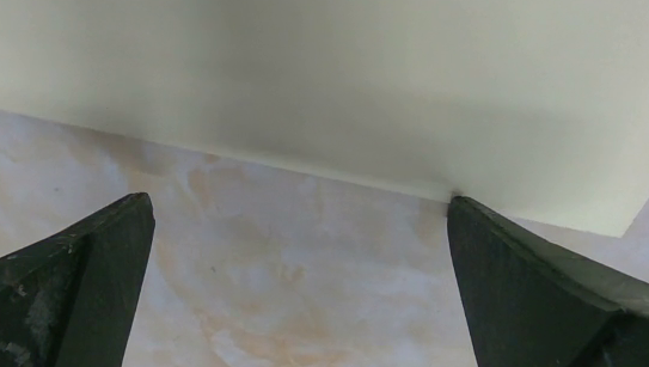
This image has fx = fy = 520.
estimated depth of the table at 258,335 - 7.8 in
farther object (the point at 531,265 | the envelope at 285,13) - the envelope at 285,13
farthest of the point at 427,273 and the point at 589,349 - the point at 427,273
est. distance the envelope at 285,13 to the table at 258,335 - 4.9 in
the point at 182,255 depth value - 7.0 in
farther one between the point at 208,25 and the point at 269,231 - the point at 269,231
